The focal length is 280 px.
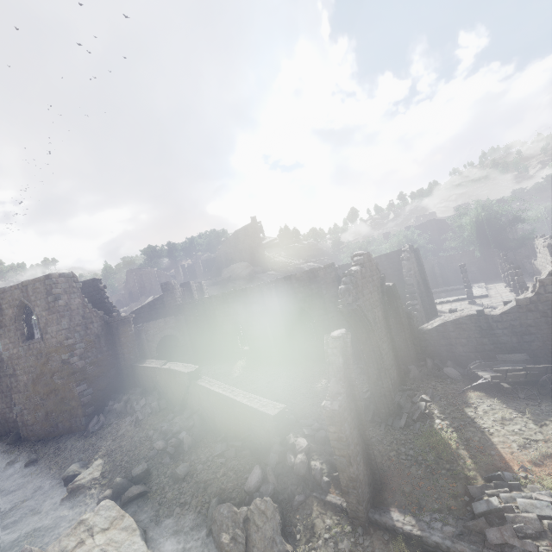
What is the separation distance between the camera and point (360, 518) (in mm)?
8805

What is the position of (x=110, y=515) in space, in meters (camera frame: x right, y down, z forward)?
(-6.26, 9.06, 10.45)

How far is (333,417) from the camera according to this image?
8.95 metres

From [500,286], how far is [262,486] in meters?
34.2

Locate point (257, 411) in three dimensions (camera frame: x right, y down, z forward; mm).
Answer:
(-849, 6222, 12641)

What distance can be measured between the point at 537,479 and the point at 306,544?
24.4ft

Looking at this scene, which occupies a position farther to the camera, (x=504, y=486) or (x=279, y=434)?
(x=279, y=434)

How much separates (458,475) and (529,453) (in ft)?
8.06

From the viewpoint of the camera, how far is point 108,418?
19.0 meters

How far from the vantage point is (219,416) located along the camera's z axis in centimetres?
1462

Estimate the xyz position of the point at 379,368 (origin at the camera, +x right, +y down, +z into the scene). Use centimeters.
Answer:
(463, 417, 1240)

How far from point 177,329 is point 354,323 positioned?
20.9m

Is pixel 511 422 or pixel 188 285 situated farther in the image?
pixel 188 285

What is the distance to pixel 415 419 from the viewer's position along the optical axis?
12008mm

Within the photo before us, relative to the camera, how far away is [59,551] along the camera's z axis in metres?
8.62

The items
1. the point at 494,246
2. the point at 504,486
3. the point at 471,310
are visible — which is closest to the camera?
the point at 504,486

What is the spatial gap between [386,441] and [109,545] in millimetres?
10716

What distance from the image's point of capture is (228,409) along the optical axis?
46.1 ft

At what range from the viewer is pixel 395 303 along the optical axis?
1722 centimetres

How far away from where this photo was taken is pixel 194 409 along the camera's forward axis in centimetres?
1614

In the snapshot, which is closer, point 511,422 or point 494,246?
point 511,422

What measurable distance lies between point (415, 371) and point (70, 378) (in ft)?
75.1

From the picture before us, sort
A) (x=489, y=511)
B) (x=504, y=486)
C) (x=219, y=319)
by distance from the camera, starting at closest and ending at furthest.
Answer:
(x=489, y=511)
(x=504, y=486)
(x=219, y=319)
